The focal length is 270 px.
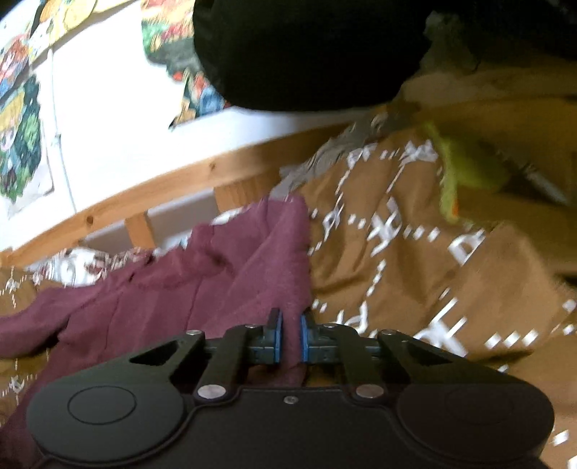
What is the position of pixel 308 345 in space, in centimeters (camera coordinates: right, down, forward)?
(0.6, 3.7, 9.7)

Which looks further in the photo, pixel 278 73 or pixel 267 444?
pixel 278 73

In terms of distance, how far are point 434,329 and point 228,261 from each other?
19.8 cm

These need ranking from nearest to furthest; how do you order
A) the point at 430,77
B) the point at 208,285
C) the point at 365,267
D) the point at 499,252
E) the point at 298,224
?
the point at 499,252 < the point at 365,267 < the point at 298,224 < the point at 208,285 < the point at 430,77

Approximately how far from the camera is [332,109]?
25.0 centimetres

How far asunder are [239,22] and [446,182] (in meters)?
0.217

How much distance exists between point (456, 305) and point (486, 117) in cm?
27.5

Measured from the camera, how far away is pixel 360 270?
7.37 inches

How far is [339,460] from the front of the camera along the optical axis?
0.036 meters

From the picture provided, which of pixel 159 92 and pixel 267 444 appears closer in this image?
pixel 267 444

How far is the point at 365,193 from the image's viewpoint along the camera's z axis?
21.6 centimetres

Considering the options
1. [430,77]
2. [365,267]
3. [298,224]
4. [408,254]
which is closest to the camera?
[408,254]

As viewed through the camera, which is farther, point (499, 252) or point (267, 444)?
point (499, 252)

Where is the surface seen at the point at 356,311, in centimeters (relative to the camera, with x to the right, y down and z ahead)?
(4.3, 4.3, 17.4)

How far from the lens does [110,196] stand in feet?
1.414

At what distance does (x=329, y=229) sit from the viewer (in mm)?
231

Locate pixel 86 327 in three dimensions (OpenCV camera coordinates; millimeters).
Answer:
(-264, 101, 260)

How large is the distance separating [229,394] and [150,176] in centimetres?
54.4

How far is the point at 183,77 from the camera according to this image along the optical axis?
434 millimetres

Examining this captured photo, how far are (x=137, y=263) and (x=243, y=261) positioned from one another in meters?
0.266

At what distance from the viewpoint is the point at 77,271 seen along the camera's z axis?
40.7cm

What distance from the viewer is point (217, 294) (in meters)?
0.245

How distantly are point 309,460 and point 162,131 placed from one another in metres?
0.573
